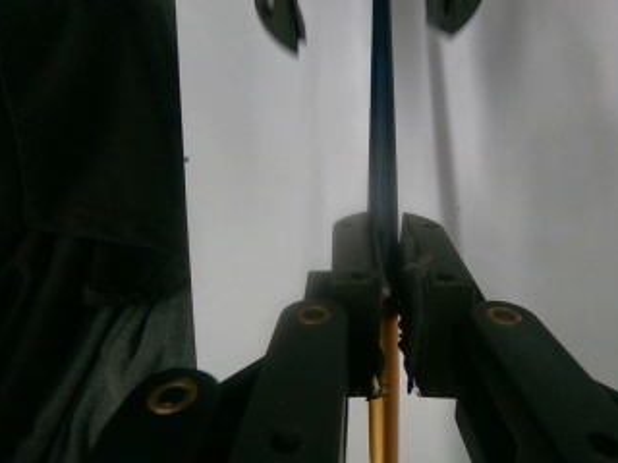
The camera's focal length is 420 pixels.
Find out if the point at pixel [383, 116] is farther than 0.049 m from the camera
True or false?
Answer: True
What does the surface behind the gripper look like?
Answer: It is a plain, pale grey or white surface with dark fabric along its left side.
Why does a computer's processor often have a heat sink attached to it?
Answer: A heat sink draws heat away from the processor so that it doesn't overheat.
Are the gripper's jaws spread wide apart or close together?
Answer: The jaws are close together, with the long, thin object between them.
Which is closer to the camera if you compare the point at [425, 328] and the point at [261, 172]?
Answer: The point at [425, 328]
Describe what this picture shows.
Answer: A dark gripper with brass-coloured rings at its joints is seen against a pale surface, with a long, thin object that is dark at the top and orange-yellow at the bottom between its jaws, and dark fabric on the left.
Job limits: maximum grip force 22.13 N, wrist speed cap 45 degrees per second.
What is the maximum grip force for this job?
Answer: 22.13 N
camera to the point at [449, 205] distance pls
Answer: 0.182 m
